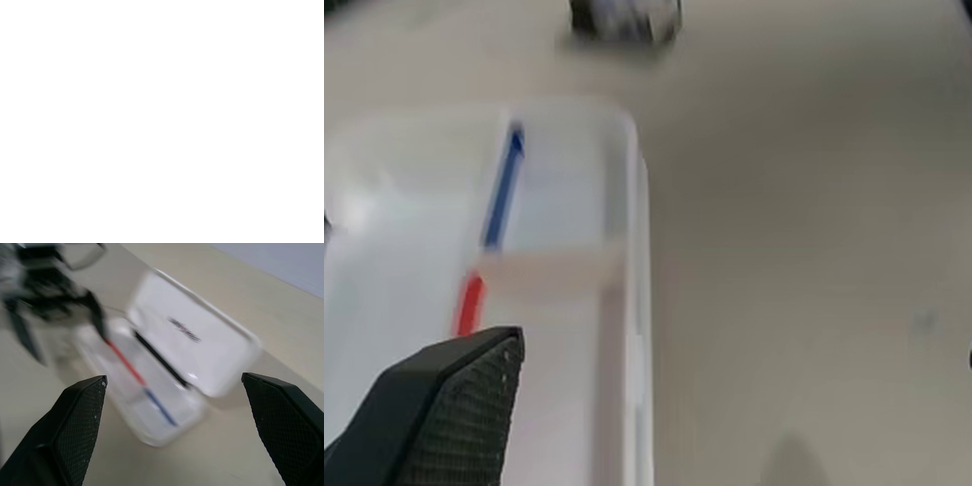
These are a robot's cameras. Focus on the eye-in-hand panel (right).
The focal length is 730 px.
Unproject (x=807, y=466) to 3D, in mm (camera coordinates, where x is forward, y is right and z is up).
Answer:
(158, 35, -50)

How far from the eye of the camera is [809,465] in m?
0.158

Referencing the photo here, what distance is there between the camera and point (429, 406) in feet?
0.235

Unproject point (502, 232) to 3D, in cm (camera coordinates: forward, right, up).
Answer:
(21.0, -4.1, 0.2)

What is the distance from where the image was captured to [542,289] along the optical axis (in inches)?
7.76

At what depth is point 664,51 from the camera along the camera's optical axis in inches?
11.58

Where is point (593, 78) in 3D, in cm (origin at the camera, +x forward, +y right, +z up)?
(28.5, -2.0, 6.2)

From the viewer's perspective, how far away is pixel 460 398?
78 mm

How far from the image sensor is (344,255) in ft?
0.699

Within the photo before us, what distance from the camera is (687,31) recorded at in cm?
30.5

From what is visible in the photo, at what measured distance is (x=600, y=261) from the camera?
19.5cm

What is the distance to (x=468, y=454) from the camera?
79mm

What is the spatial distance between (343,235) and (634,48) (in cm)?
13.7
